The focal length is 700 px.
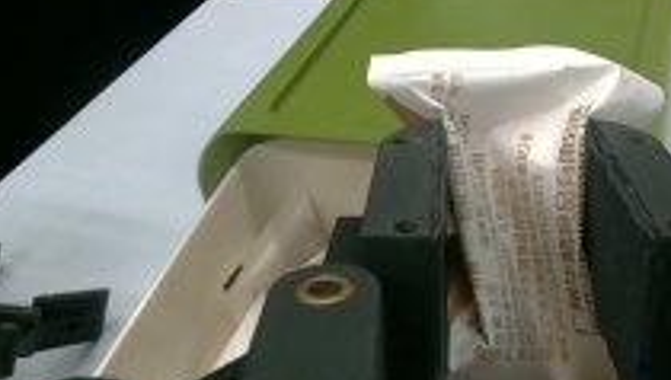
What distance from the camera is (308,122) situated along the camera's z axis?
225mm

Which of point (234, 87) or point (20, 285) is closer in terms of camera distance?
point (20, 285)

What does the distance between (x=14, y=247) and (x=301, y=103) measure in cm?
27.3

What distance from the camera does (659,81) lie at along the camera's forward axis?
190 mm

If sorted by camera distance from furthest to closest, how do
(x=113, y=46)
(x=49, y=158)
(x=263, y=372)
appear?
(x=113, y=46) > (x=49, y=158) > (x=263, y=372)

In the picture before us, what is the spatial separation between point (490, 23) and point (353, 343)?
20.2 centimetres

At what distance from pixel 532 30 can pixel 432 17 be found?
0.135ft

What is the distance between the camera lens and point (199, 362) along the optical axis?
22.8 centimetres

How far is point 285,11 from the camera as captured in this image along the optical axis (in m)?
0.568

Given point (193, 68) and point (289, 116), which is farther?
point (193, 68)

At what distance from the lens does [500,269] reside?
3.94 inches

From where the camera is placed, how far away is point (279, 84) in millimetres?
246

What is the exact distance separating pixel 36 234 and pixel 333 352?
1.370 ft

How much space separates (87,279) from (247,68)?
0.190 meters

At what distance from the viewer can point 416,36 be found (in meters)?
0.252

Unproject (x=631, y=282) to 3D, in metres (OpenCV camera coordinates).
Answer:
(0.034, 0.011, 0.076)

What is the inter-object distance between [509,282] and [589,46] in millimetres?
145

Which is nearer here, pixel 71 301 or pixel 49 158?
pixel 71 301

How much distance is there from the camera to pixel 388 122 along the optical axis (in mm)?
215

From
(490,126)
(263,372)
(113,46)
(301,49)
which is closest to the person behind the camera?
(263,372)

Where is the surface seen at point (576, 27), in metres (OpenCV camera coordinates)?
(0.083, -0.056, 0.227)

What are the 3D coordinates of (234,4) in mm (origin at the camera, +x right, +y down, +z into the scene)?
(-83, -158, 602)

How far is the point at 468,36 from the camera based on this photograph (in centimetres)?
24.3
